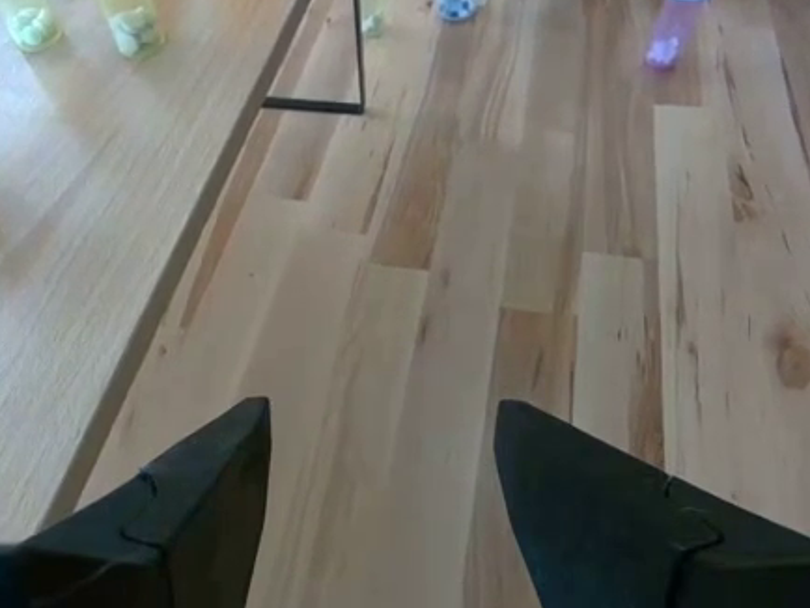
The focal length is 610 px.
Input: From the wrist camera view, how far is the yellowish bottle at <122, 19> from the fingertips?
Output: 0.238 m
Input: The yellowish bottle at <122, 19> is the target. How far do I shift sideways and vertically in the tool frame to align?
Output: 0.105 m left and 0.091 m up
